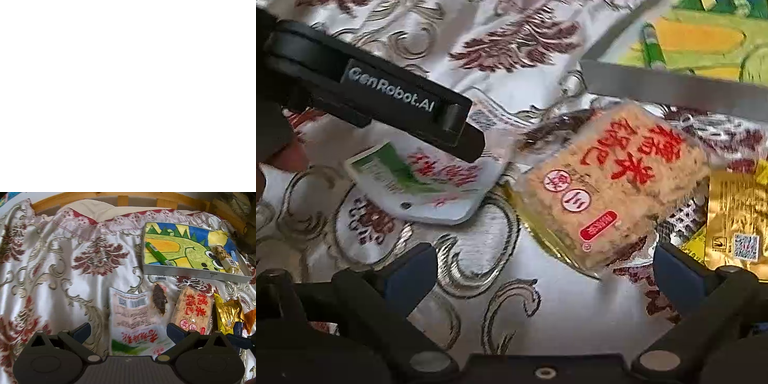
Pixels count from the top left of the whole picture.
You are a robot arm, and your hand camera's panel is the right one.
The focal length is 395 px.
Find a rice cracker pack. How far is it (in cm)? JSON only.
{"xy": [615, 181], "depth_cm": 21.8}
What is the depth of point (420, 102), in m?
0.147
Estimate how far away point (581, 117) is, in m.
0.306
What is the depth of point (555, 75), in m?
0.382
